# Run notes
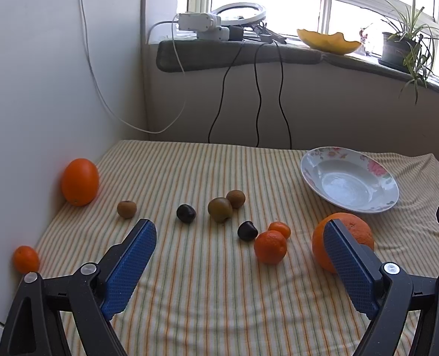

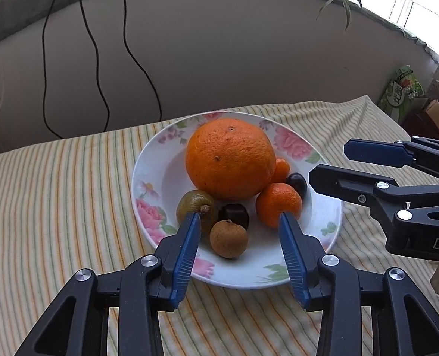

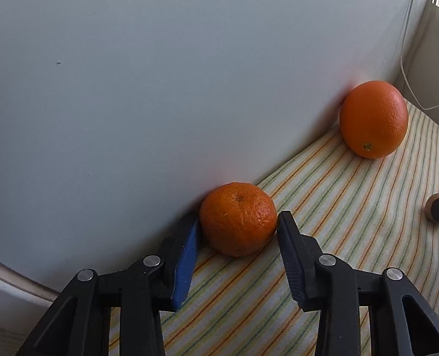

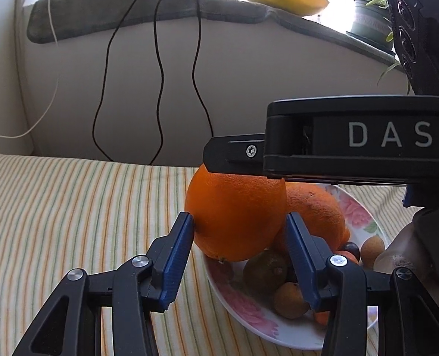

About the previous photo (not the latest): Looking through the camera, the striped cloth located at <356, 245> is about 114mm away.
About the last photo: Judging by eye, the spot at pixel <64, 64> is 283mm from the camera.
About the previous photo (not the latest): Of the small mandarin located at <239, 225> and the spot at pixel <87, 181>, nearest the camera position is the spot at pixel <87, 181>.
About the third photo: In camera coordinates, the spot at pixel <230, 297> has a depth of 100mm.
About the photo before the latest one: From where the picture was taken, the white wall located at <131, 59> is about 49mm away.
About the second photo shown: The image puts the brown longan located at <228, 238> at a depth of 147mm.
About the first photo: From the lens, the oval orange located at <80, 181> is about 292mm away.
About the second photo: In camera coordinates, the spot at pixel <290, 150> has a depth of 224mm.
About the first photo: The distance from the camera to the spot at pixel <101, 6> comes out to 293mm.
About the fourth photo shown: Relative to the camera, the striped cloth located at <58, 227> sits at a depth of 170mm.
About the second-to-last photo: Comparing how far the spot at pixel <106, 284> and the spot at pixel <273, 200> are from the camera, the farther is the spot at pixel <273, 200>.
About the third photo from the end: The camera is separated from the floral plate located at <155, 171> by 187mm.
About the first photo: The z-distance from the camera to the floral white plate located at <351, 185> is 347mm.
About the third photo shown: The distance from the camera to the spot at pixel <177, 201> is 101mm.
